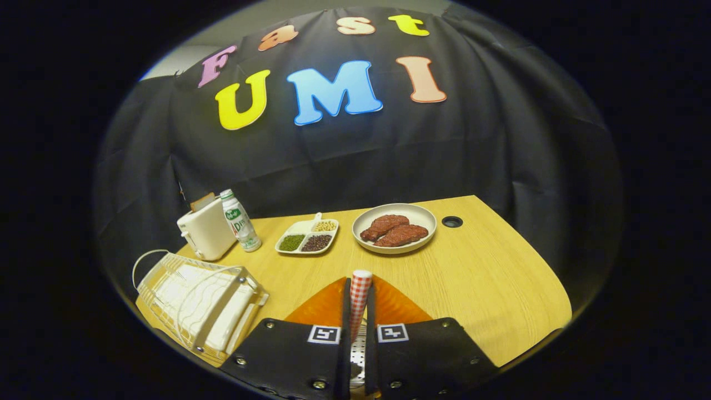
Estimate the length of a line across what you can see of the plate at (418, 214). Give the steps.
Real span: about 20.3 cm
Edges: (352, 228), (435, 228)
Span in pixels = 435 - 352 = 83 px
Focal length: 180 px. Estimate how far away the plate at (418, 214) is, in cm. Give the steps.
Distance = focal length * real span / span in pixels = 180 * 20.3 / 83 = 44.0 cm
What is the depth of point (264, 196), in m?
0.71
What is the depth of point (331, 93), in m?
0.56
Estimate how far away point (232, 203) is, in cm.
37.7
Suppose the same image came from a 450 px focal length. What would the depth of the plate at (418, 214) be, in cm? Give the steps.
Distance = focal length * real span / span in pixels = 450 * 20.3 / 83 = 110.1 cm
